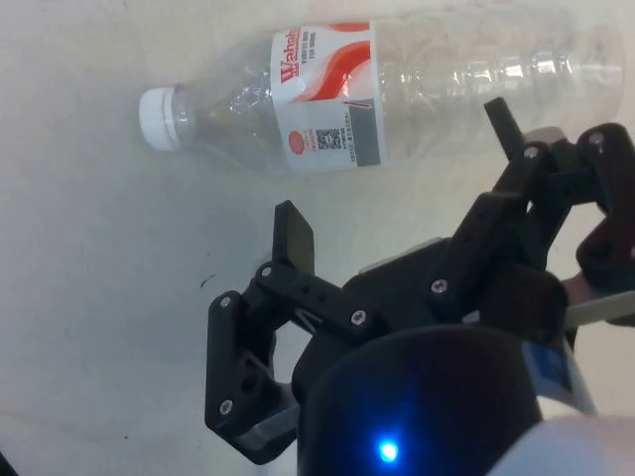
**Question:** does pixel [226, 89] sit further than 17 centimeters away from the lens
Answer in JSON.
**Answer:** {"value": true}

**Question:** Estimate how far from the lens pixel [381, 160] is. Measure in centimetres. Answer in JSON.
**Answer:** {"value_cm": 29.3}

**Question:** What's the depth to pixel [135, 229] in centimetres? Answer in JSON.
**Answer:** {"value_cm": 38.9}

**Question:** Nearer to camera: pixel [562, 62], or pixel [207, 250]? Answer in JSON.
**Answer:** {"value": "pixel [562, 62]"}

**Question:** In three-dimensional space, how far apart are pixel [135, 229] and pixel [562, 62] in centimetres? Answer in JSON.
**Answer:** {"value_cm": 26.5}

